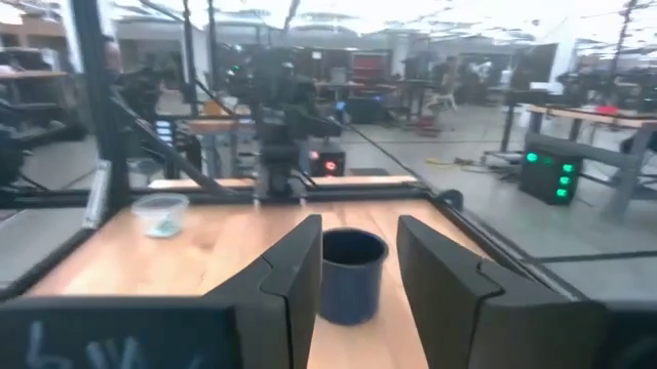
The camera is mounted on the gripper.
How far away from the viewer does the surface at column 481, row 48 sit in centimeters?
475 centimeters
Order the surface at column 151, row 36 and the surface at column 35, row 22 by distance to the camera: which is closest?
the surface at column 151, row 36
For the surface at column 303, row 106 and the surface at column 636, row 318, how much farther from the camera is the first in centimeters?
59 centimeters
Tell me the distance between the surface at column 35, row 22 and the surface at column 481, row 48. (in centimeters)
605 centimeters
